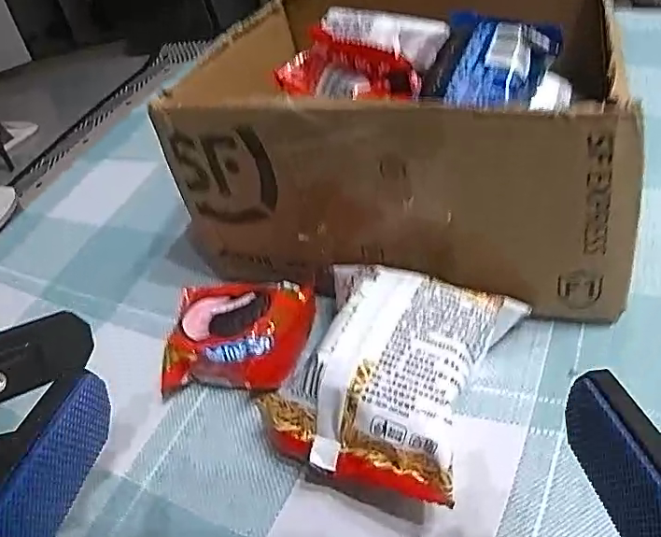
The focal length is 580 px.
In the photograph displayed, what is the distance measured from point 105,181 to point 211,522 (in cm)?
31.7

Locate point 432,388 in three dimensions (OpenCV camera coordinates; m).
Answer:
(0.032, 0.038, 0.174)

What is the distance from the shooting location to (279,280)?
0.277m

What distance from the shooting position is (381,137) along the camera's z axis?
192 millimetres

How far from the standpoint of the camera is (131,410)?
0.834 ft

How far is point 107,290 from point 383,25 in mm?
218

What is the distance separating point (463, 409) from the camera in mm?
211

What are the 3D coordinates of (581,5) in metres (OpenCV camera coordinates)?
(0.135, -0.138, 0.261)

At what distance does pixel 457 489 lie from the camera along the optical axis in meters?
0.189

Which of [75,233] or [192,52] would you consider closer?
[75,233]

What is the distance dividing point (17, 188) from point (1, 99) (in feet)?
4.171

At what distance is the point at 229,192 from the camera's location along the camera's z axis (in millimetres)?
246

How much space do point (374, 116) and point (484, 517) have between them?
0.142 metres

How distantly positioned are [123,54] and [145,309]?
2.357 meters

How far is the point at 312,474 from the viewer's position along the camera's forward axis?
20.8cm

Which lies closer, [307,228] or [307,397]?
[307,397]

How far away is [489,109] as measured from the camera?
16.8 cm

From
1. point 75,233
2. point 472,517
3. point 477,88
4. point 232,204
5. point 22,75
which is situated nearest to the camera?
point 472,517

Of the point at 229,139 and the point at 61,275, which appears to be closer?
the point at 229,139

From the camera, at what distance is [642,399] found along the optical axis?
0.622 feet

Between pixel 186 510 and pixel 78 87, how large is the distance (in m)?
2.374

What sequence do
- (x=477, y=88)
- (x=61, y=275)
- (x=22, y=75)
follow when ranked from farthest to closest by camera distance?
1. (x=22, y=75)
2. (x=61, y=275)
3. (x=477, y=88)

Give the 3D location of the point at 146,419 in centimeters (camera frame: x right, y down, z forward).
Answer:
(-8.4, 7.1, 24.8)
